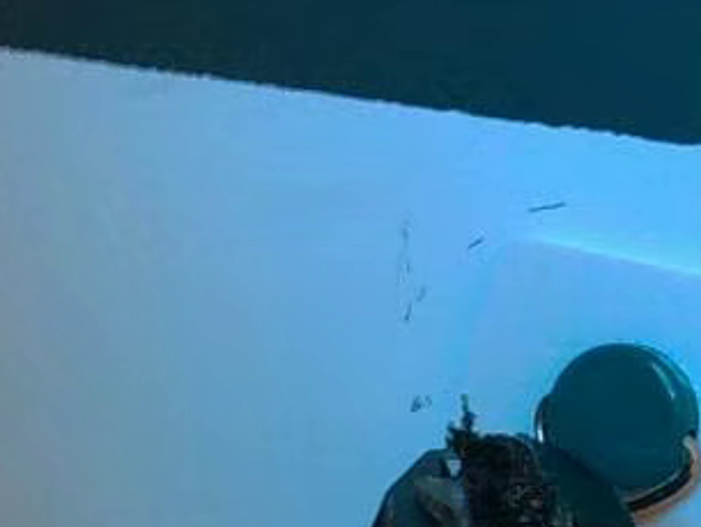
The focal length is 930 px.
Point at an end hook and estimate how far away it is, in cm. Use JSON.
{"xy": [624, 429], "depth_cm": 11.4}
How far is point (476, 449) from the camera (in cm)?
9.8
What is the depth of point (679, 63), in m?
0.118
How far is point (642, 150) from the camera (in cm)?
12.0
